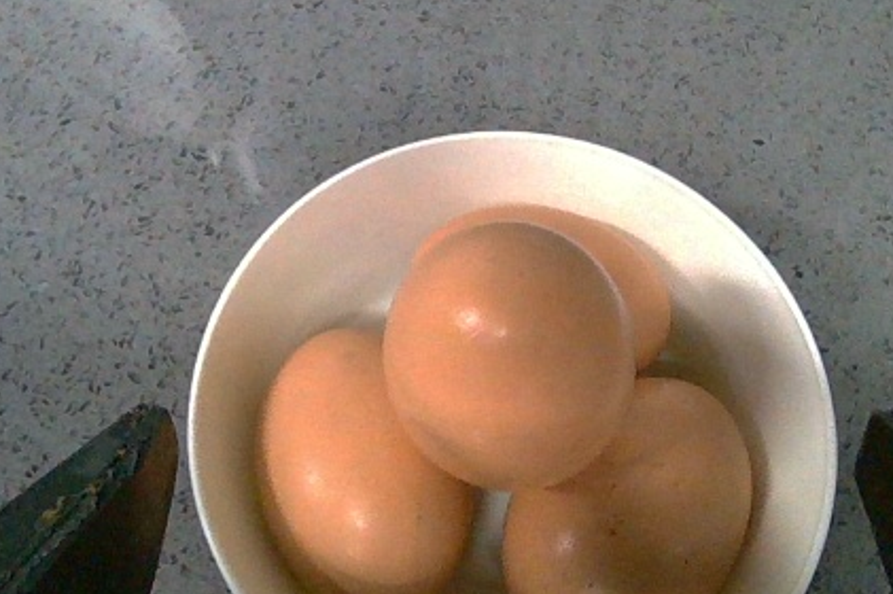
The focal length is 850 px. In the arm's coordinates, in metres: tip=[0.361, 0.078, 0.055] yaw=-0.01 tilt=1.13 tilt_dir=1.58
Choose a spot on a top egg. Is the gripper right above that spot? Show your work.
Top egg: at (510, 353)
Going straight down, the gripper lands at: (484, 587)
Gap right in the image ≈ 0.003 m
Gap up in the image ≈ 0.018 m
Image right, in the arm's axes = (cos(yaw), sin(yaw)) = (cos(-0.01), sin(-0.01)) = (1.000, -0.010)
Image up, in the arm's axes = (-sin(yaw), cos(yaw)) = (0.010, 1.000)
Move = gap right · image right + gap up · image up = 0.003 · (1.000, -0.010) + 0.018 · (0.010, 1.000) = (0.003, 0.018) m
New position = tip + move = (0.361, 0.078) + (0.003, 0.018) = (0.364, 0.096) m
Distance to move = √(0.003² + 0.018²) = 0.018 m
Lined up (within 0.02 m)? 0.018 < 0.02, so yes
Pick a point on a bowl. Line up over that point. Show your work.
Bowl: at (306, 245)
Going straight down, the gripper lands at: (484, 587)
Gap right in the image ≈ -0.036 m
Gap up in the image ≈ 0.060 m
Image right, in the arm's axes = (cos(yaw), sin(yaw)) = (cos(-0.01), sin(-0.01)) = (1.000, -0.010)
Image up, in the arm's axes = (-sin(yaw), cos(yaw)) = (0.010, 1.000)
Move = gap right · image right + gap up · image up = -0.036 · (1.000, -0.010) + 0.060 · (0.010, 1.000) = (-0.035, 0.060) m
New position = tip + move = (0.361, 0.078) + (-0.035, 0.060) = (0.326, 0.138) m
Distance to move = √((-0.035)² + 0.060²) = 0.069 m
Already lined up (within 0.02 m)? 0.069 ≥ 0.02, so no
